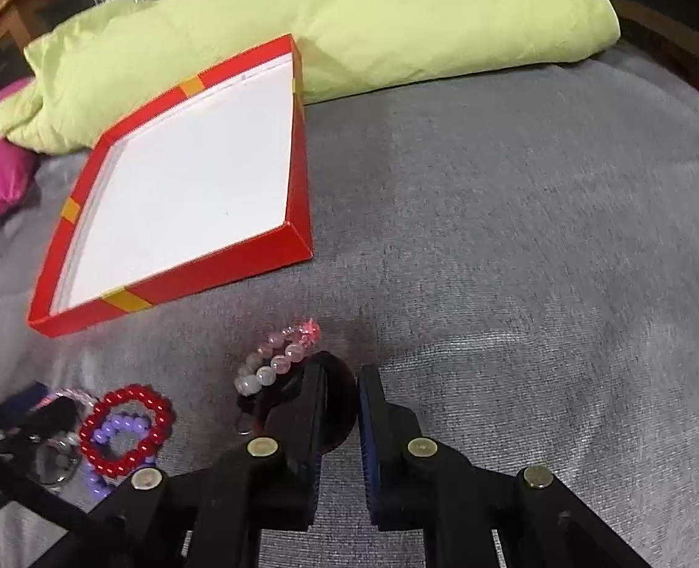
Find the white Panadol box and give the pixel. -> Not found.
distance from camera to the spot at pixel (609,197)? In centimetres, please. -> ~19.6 centimeters.
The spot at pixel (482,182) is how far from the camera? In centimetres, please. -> ~22.7 centimeters.
